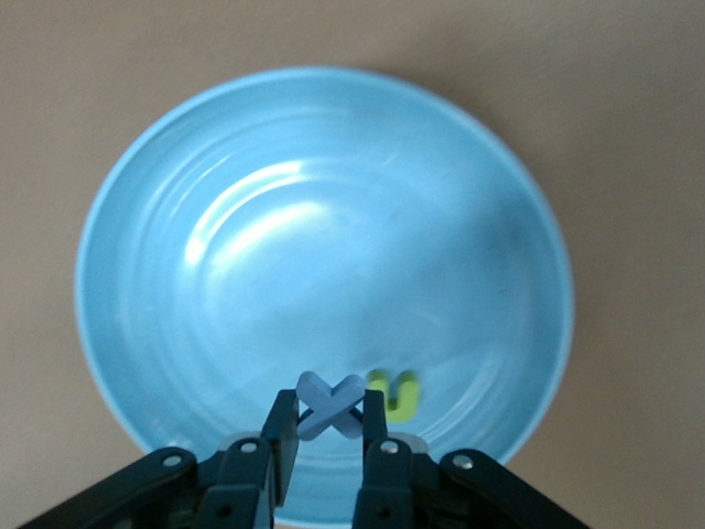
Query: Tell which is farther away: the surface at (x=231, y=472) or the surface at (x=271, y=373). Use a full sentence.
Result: As for the surface at (x=231, y=472) and the surface at (x=271, y=373), the farther away is the surface at (x=271, y=373).
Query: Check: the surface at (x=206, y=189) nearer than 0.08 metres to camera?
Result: Nope
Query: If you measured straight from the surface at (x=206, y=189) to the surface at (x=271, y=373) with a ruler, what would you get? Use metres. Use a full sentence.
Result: The direct distance between the surface at (x=206, y=189) and the surface at (x=271, y=373) works out to 0.089 metres.
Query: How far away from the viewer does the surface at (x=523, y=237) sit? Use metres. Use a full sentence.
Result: Along the camera's viewing axis, the surface at (x=523, y=237) is 0.165 metres out.
